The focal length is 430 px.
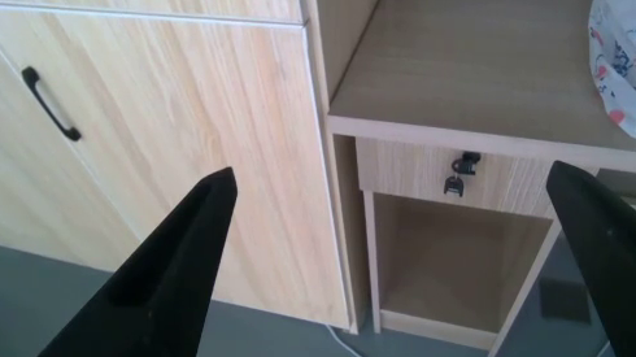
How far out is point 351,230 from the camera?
27.79 inches

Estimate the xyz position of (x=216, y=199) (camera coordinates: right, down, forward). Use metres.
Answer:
(-0.028, 0.006, 0.120)

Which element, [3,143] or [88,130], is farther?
[3,143]

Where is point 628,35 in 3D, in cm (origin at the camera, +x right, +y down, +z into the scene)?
(34.2, -15.7, 44.7)

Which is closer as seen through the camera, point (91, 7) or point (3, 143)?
point (91, 7)

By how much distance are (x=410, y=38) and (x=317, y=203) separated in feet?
0.877

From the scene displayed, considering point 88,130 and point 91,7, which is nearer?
point 91,7

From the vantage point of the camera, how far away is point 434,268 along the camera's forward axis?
3.136 feet

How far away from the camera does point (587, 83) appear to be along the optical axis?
49.2 centimetres

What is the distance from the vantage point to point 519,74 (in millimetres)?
518

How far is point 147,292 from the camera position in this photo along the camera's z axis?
0.299ft

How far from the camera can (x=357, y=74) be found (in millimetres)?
550

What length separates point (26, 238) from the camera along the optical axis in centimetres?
107.0

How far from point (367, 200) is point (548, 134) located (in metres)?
0.268

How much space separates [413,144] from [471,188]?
0.338ft

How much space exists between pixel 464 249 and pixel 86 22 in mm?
838

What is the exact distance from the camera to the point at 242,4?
0.431 m
